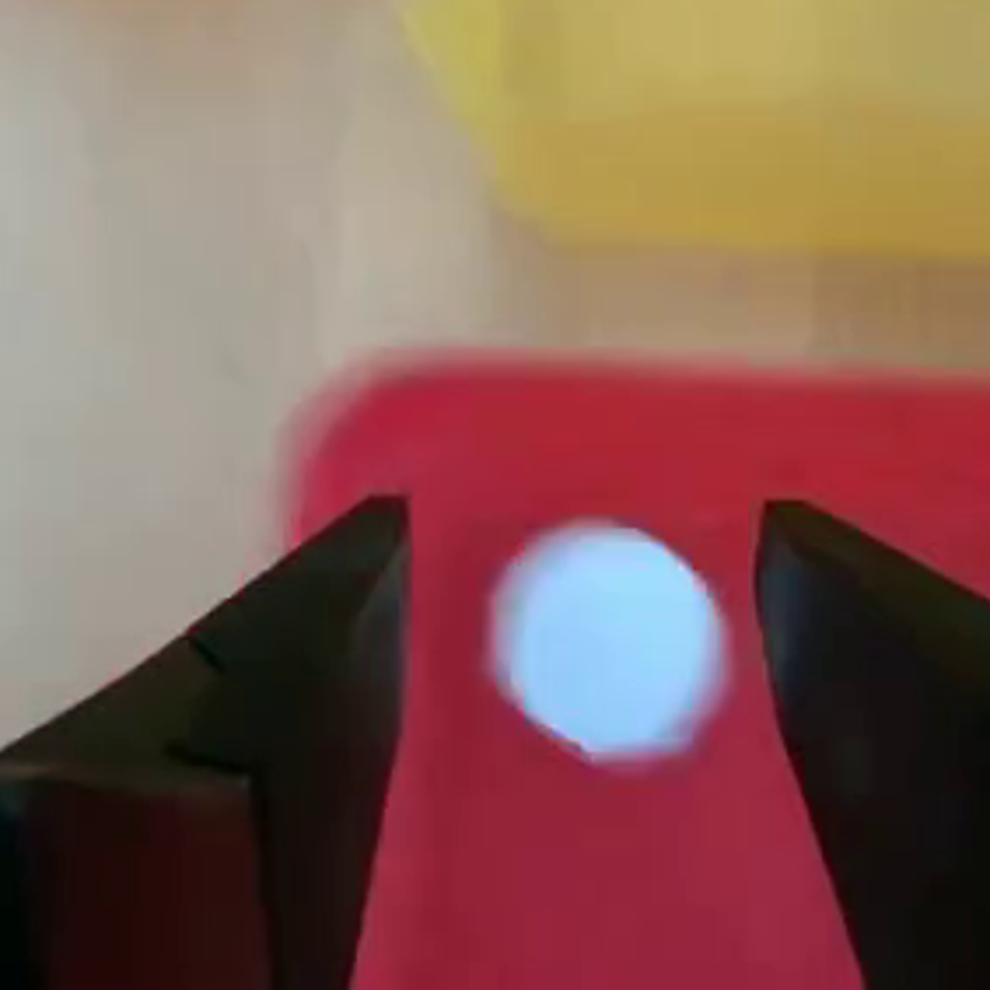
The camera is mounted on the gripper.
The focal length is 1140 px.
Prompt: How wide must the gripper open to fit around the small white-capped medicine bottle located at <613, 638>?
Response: Maybe 3 cm.

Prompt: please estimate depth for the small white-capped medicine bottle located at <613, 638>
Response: Somewhere near 14 cm.

